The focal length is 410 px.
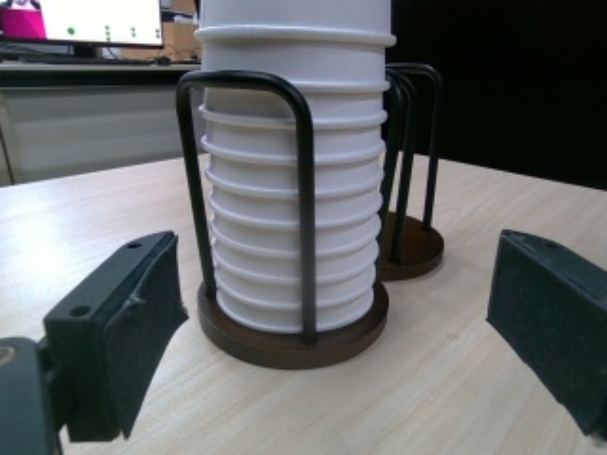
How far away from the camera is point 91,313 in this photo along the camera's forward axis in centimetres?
6.6

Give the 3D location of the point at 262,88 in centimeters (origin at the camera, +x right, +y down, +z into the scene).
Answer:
(-1.5, -5.0, 14.8)

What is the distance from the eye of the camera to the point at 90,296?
0.234 feet

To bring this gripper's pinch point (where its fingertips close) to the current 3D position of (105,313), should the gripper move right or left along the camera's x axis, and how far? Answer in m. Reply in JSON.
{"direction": "left", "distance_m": 0.040}

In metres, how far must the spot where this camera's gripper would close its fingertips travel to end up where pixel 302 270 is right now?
0.07

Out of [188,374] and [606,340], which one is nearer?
[606,340]

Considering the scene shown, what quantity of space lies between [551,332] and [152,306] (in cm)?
7.3

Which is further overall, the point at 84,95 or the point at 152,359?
the point at 84,95

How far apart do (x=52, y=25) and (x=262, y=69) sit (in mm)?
1710

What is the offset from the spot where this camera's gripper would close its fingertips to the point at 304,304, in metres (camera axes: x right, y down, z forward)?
(-0.007, 0.027, 0.071)

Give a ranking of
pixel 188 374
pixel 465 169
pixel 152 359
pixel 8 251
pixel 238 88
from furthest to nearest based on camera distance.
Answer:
pixel 465 169, pixel 8 251, pixel 188 374, pixel 238 88, pixel 152 359

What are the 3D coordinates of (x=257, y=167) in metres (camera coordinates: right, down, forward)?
(-0.019, -0.024, 0.168)

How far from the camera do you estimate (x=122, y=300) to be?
74 millimetres

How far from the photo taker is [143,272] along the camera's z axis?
3.28 inches

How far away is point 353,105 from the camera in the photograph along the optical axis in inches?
6.48

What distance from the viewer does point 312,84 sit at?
152mm

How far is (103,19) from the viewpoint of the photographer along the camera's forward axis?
1.57 meters

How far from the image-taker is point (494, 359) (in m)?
0.20

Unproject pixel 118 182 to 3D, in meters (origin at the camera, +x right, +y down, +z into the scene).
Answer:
(-0.207, -0.050, 0.454)

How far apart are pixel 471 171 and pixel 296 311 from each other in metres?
0.44

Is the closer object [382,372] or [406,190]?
[382,372]

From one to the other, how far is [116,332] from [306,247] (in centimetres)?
10.8

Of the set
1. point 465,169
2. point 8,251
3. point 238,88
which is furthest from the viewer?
point 465,169

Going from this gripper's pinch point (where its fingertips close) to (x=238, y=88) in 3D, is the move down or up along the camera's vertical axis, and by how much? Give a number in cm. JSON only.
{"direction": "up", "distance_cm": 5.9}

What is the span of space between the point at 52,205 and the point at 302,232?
1.041ft

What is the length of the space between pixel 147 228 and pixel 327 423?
0.24 m

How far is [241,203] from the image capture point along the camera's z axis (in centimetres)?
17.8
